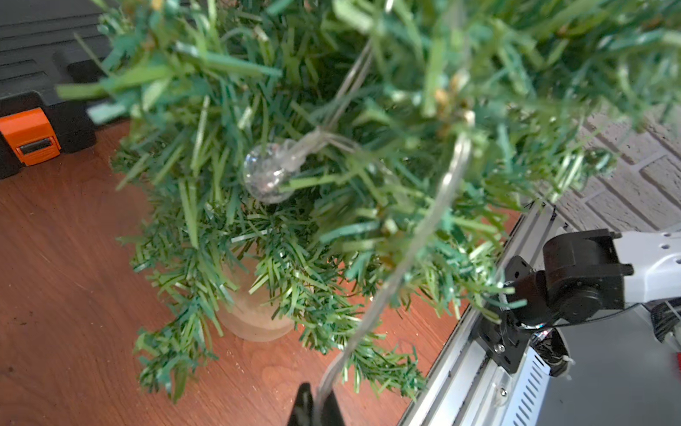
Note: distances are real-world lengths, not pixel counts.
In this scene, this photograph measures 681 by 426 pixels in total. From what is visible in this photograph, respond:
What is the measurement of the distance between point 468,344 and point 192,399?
1.140 feet

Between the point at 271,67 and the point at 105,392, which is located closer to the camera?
the point at 271,67

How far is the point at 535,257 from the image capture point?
546mm

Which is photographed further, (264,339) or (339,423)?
(264,339)

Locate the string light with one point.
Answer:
[424,235]

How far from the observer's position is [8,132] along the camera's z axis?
236 mm

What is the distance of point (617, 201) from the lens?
0.60 meters

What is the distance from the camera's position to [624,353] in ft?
1.72

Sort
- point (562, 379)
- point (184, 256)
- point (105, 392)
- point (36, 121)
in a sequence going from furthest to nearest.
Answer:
point (562, 379) → point (36, 121) → point (105, 392) → point (184, 256)

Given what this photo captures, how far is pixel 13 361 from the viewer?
0.675ft

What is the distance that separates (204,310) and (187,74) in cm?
10.0

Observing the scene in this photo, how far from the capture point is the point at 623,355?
20.49 inches

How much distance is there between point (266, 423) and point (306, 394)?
227 mm

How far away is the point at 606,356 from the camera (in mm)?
501

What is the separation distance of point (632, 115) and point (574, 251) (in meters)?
0.35

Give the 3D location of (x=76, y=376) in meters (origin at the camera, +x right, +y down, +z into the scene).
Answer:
(-0.217, 0.126, 0.218)

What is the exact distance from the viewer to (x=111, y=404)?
0.22 meters

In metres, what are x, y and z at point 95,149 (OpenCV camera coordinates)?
(-0.282, -0.068, 0.316)
